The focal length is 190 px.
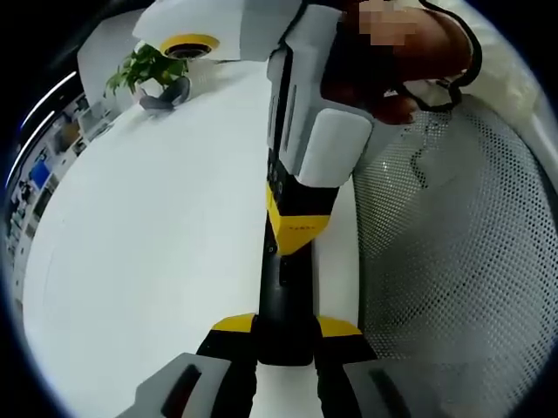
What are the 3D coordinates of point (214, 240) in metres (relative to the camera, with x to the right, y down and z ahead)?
(-0.067, 0.017, 0.158)

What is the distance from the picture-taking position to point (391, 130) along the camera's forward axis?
170 mm

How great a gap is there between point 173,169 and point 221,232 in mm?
142

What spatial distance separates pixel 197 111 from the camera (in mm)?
336

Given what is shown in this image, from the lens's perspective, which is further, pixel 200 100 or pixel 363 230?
pixel 200 100

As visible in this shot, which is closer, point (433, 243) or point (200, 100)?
point (433, 243)

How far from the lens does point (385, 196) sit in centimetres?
16.7

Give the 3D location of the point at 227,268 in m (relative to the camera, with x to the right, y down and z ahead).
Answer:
(-0.051, 0.039, 0.145)

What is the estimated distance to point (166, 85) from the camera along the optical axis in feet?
1.213

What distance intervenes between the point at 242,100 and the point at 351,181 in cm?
32.9

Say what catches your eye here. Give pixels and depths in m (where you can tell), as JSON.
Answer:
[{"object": "potted plant", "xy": [144, 70]}, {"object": "white table", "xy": [148, 227], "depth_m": 0.166}, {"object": "black remote control", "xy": [285, 305], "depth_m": 0.120}]

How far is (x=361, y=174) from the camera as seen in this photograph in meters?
0.202

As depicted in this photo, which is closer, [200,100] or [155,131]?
[155,131]

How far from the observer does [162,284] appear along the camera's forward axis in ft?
0.438

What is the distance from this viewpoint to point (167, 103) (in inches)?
13.92

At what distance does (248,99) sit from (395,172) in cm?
35.9

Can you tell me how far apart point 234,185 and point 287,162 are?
0.142 m

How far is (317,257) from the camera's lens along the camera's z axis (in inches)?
5.92
